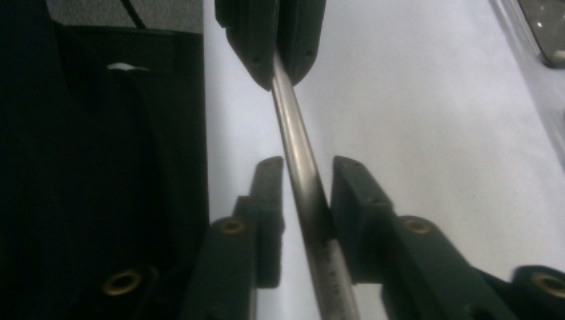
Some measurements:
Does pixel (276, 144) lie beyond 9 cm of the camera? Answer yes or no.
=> Yes.
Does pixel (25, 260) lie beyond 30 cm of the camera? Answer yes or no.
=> No.
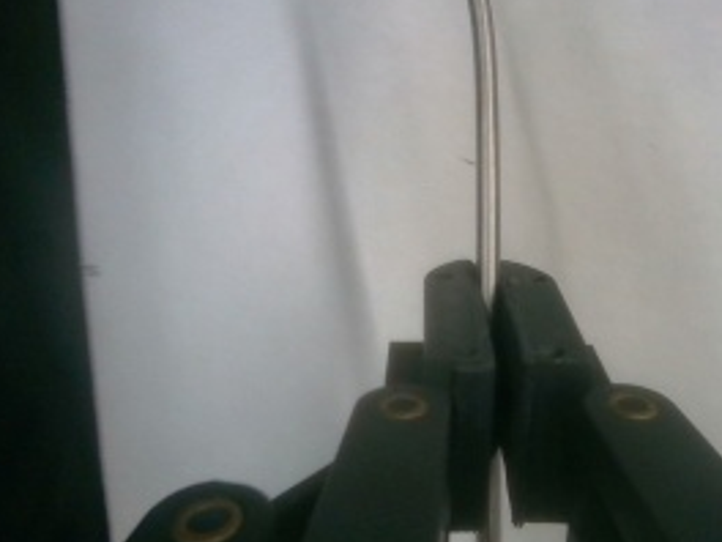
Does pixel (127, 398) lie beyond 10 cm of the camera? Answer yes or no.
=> Yes.
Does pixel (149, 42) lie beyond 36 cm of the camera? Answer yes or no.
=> No.
